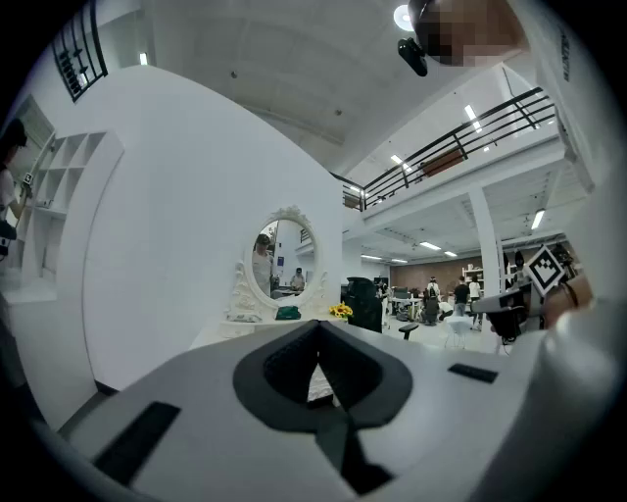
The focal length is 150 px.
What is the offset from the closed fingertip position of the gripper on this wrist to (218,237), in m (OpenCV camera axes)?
(-0.588, -0.129, 0.687)

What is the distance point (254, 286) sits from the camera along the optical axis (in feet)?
2.799

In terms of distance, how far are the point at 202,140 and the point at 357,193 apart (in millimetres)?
3553

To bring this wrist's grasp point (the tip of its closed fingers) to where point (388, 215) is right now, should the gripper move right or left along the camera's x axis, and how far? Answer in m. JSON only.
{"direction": "right", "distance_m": 1.515}

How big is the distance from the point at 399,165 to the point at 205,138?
11.538ft

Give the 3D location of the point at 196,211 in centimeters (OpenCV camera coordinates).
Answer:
(-73.0, -24.0, 74.9)

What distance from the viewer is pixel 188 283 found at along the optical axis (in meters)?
0.676

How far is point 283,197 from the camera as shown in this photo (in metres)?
1.043

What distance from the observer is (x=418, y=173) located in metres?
2.486

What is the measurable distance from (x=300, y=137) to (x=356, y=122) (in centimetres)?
181.2

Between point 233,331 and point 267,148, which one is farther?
point 267,148

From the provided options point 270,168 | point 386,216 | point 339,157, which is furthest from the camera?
point 339,157

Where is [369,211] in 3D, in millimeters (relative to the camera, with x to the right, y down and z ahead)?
(1260, -908, 3261)

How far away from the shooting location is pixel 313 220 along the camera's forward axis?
1135mm

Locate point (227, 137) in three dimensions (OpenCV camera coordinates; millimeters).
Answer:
(-695, -894, 903)

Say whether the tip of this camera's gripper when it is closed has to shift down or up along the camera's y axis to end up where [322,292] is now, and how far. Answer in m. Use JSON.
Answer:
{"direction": "down", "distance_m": 0.258}

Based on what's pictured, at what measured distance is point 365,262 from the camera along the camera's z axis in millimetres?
4993

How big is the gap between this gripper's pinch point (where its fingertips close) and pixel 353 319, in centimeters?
117.2

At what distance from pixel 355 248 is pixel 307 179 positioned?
11.770 feet

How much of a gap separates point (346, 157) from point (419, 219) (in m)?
3.092

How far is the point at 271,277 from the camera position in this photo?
96.0cm

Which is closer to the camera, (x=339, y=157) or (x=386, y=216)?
(x=386, y=216)

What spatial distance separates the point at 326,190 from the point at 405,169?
2.597 metres

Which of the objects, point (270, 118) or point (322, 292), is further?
point (270, 118)

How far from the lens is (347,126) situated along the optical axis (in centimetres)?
367.8

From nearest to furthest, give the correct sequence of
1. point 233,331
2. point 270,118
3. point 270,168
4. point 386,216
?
1. point 233,331
2. point 270,168
3. point 386,216
4. point 270,118

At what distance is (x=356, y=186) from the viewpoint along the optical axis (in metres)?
3.575
